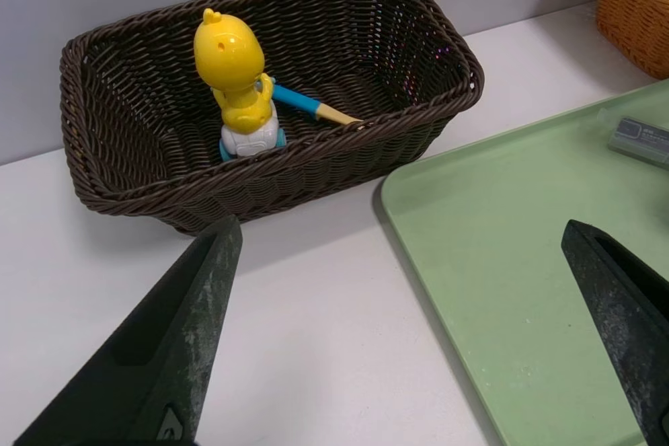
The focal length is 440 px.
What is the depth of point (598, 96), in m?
0.446
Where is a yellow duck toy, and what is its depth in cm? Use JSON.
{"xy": [228, 54], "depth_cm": 31.3}
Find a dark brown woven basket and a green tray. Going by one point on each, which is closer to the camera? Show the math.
Dark brown woven basket: pixel (375, 56), depth ≈ 44.3 cm
Green tray: pixel (483, 202), depth ≈ 37.8 cm
Comparison: 37.8 < 44.3
Closer: green tray
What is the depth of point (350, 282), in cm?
34.7
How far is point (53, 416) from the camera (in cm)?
6.2
